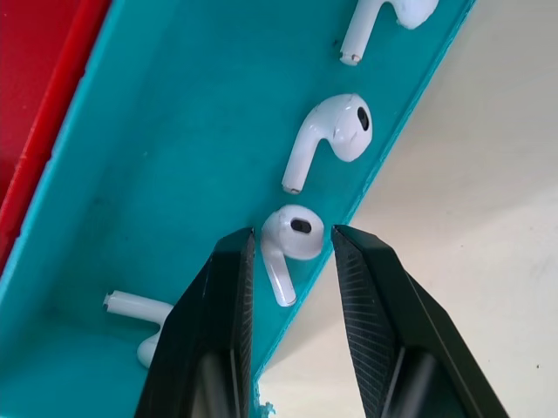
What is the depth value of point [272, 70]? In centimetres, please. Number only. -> 10.0
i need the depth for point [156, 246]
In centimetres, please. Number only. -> 11.1
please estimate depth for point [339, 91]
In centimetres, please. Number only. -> 10.5
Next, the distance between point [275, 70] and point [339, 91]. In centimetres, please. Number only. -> 2.0
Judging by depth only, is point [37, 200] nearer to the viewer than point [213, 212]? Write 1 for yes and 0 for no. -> 1
